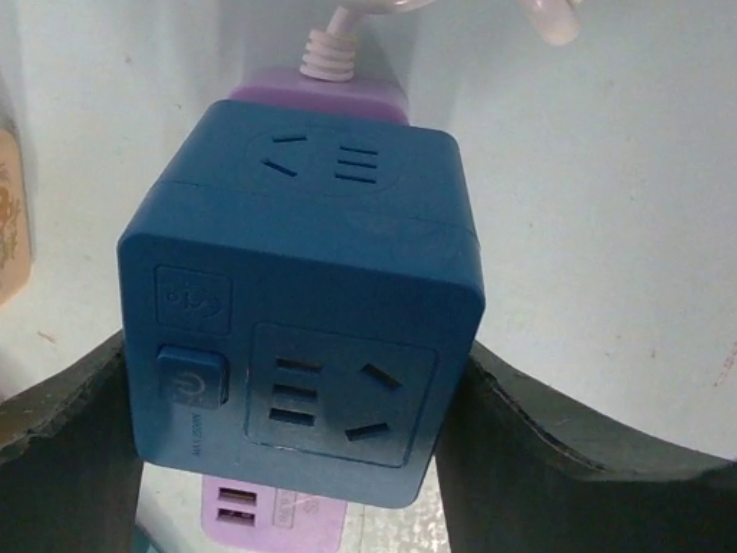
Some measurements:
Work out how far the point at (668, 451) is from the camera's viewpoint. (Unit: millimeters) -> 80 millimeters
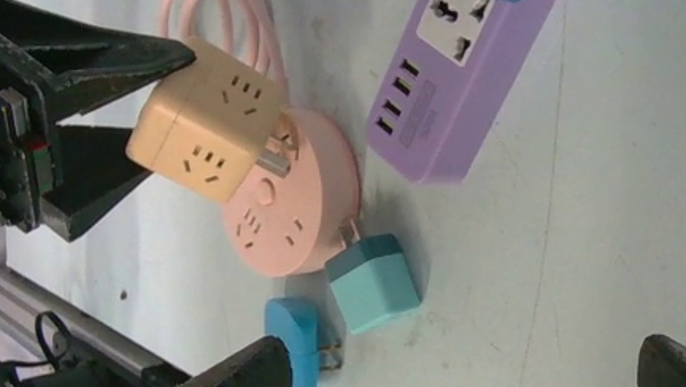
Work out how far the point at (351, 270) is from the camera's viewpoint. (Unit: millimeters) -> 374 millimeters
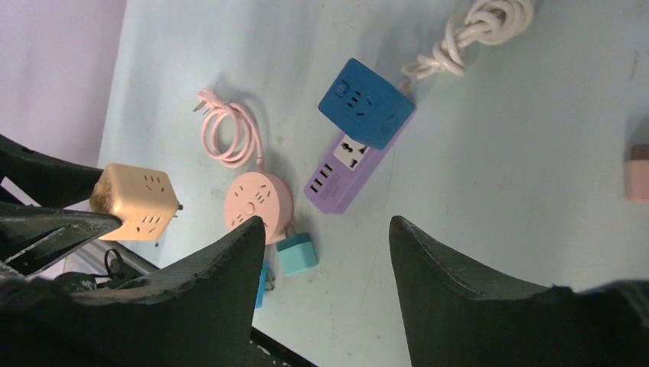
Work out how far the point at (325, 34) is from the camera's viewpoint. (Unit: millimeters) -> 433 millimeters
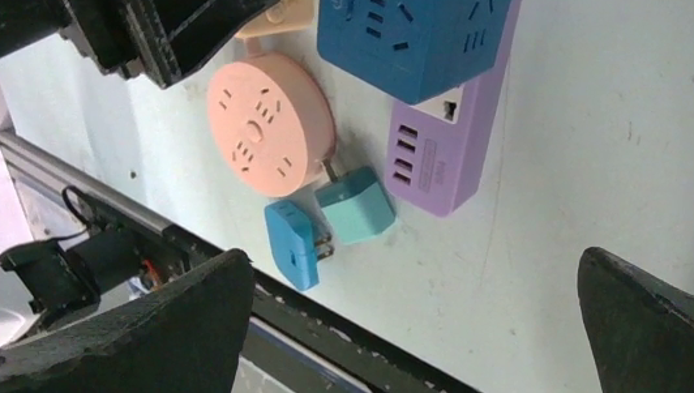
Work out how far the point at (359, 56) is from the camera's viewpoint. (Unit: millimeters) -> 235 millimeters
